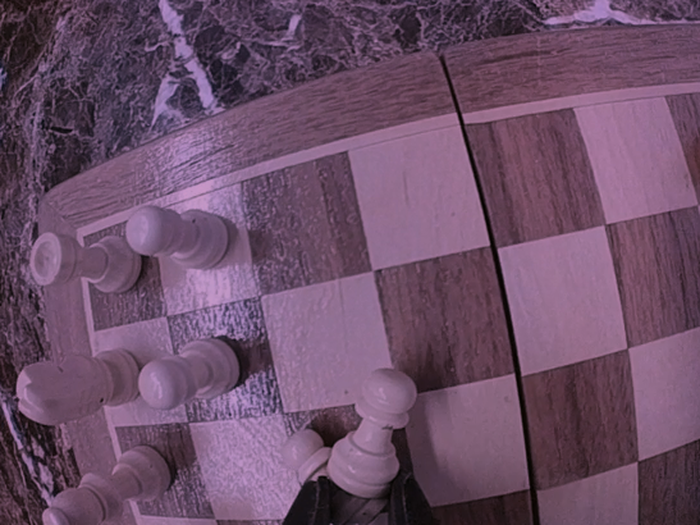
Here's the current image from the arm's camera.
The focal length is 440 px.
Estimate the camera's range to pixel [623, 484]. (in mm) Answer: Approx. 87 mm
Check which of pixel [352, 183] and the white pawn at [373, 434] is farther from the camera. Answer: Pixel [352, 183]
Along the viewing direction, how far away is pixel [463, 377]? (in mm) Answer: Approx. 98 mm
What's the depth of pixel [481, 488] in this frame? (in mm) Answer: Approx. 95 mm
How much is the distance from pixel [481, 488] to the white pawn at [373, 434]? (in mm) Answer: Approx. 35 mm
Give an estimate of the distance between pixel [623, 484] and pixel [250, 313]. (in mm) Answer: Approx. 108 mm
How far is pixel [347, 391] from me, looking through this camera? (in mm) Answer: Approx. 103 mm
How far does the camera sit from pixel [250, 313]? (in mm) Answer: Approx. 110 mm
